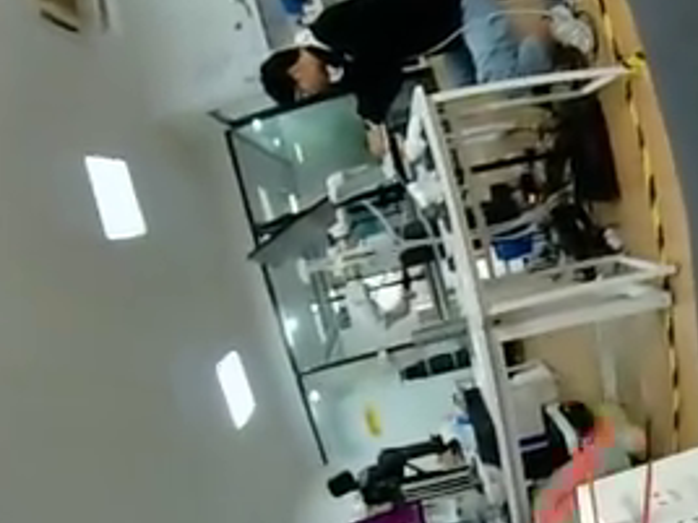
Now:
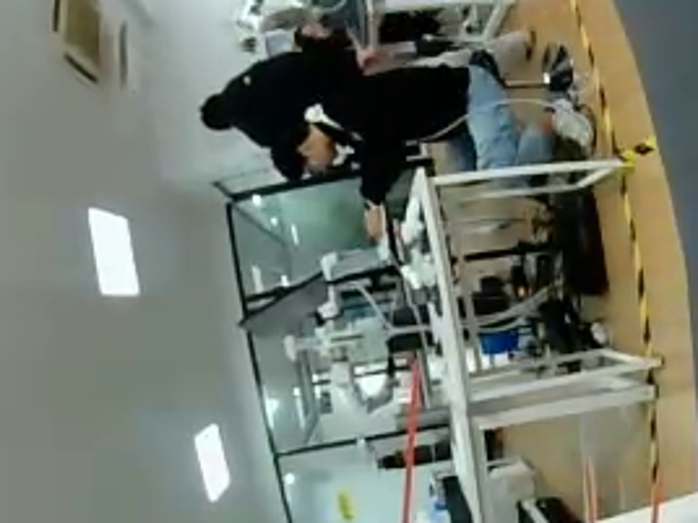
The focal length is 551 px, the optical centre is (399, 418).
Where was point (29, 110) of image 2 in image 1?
[12, 73]
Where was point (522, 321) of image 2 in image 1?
[534, 228]
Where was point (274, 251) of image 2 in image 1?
[279, 171]
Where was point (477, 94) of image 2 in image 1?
[471, 7]
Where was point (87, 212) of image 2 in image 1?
[84, 161]
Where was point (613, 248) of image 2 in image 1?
[622, 154]
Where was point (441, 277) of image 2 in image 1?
[448, 193]
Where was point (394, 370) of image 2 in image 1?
[410, 281]
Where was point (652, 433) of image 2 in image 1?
[670, 340]
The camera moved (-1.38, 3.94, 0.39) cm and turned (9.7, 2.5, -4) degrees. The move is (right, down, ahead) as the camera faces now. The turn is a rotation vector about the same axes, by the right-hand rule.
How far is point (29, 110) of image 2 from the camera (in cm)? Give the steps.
Same point in image 1: (12, 73)
Lens distortion: too large to triangulate
Estimated depth ~ 213.8 cm
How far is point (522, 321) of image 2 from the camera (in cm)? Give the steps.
Same point in image 1: (534, 228)
Lens distortion: too large to triangulate
Estimated depth ~ 306.2 cm
